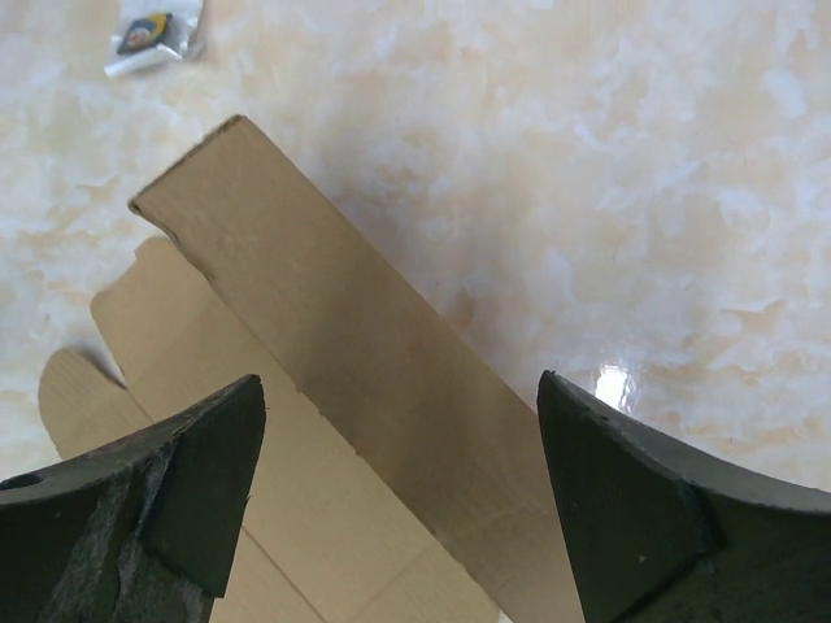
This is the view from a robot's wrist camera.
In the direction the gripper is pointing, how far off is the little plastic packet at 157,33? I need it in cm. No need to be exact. 21
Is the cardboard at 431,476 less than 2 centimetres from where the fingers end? no
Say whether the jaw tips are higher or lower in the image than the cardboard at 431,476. higher
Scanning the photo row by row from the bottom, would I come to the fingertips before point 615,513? no
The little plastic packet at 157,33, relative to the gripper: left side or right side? left
